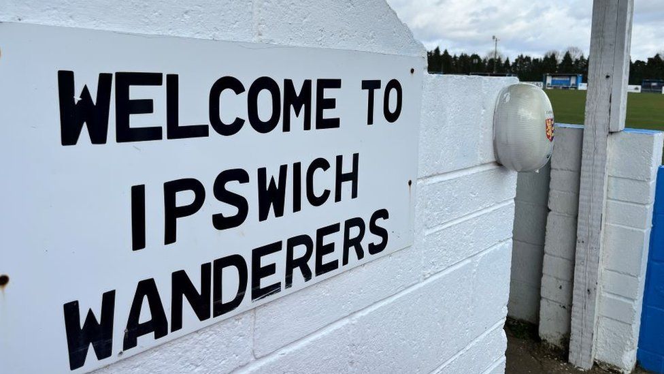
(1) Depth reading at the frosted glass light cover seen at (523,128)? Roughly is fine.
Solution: Around 2.3 m.
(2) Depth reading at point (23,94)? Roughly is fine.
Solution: Around 1.3 m.
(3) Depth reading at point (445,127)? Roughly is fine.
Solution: Around 2.1 m.
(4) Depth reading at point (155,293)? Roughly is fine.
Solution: Around 1.5 m.
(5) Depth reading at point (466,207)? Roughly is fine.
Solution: Around 2.3 m.
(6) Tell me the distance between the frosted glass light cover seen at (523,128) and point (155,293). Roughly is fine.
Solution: Roughly 1.2 m in a straight line.
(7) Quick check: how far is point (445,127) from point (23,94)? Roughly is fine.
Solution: Looks like 1.1 m.
